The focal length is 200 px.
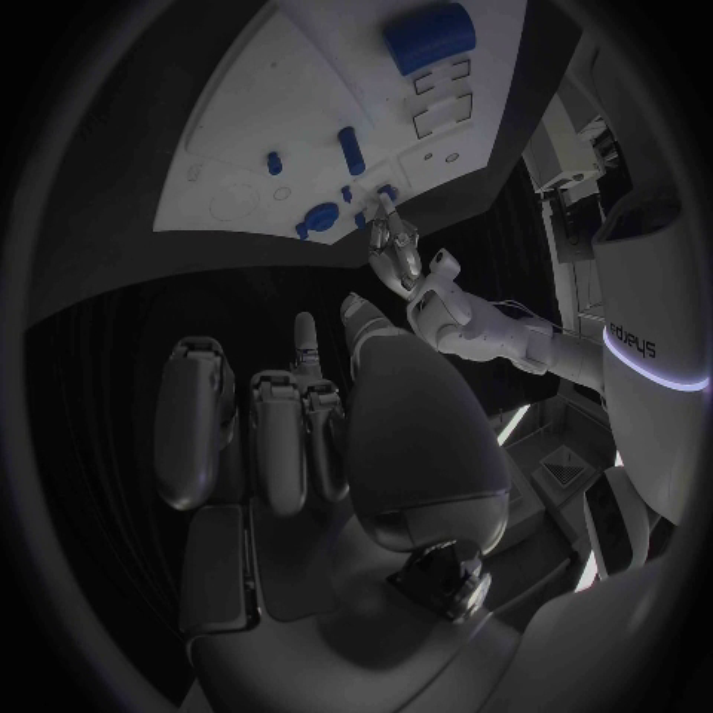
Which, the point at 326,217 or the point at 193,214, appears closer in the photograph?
the point at 193,214

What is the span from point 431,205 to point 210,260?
20.27 inches

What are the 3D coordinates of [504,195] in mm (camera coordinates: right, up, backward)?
(1028, 866, -944)

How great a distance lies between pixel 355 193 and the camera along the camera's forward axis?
0.29 m

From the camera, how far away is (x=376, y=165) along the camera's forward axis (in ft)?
0.77

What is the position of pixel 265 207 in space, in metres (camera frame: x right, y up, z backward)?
(-0.120, 0.165, -0.233)

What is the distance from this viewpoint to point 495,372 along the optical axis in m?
1.19

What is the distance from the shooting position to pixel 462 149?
214mm

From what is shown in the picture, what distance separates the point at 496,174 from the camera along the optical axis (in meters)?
0.31

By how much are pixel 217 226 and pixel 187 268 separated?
0.371 feet

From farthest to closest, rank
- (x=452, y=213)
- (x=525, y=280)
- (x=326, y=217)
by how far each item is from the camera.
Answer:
(x=525, y=280), (x=452, y=213), (x=326, y=217)

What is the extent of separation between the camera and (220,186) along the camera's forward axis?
6.18 inches

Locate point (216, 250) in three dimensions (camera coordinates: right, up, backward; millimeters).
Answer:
(-227, 141, -270)

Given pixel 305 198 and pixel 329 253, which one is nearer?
pixel 305 198

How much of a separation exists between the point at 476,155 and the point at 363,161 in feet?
0.81

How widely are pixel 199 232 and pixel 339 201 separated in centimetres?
22.3

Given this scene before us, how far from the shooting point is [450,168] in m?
0.27

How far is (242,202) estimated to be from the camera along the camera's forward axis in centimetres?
20.2

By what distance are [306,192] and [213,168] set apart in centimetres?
14.0

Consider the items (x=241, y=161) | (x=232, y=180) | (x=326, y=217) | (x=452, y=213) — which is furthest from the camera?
(x=452, y=213)

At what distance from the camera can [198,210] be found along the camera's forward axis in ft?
0.55

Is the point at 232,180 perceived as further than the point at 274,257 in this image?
No

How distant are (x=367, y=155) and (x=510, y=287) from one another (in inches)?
52.85
